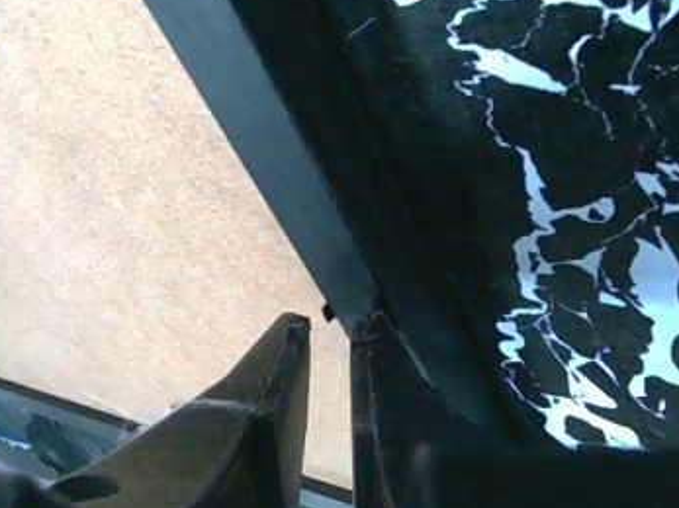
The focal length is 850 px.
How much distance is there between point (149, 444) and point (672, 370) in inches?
3.81

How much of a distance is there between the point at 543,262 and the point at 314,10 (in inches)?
2.22

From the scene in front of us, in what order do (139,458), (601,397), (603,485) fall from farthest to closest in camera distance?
1. (601,397)
2. (139,458)
3. (603,485)

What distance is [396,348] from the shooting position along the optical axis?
12.2cm

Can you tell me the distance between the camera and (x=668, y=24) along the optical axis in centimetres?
9.5

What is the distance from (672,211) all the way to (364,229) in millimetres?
47

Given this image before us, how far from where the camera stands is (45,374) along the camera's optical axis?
32.5 centimetres

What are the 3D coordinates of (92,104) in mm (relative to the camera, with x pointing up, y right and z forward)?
(27, -44, 152)

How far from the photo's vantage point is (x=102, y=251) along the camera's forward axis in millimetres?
203

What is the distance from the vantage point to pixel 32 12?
0.14 m

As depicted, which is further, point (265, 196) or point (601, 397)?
point (601, 397)

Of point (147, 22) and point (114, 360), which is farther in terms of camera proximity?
point (114, 360)

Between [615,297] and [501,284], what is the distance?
21 mm

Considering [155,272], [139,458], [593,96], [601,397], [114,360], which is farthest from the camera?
[114,360]

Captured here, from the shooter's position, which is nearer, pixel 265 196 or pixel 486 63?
pixel 486 63

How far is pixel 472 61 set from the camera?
0.11 metres

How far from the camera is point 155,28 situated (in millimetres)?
125

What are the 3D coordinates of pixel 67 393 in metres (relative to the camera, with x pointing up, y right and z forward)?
(-0.053, -0.104, 0.330)

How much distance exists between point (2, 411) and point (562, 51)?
39.3 cm

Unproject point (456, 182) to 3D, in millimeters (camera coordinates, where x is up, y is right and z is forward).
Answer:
(11, 19, 134)

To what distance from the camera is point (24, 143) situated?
176 millimetres

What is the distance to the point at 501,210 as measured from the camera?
0.13m

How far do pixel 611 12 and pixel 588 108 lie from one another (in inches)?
0.62
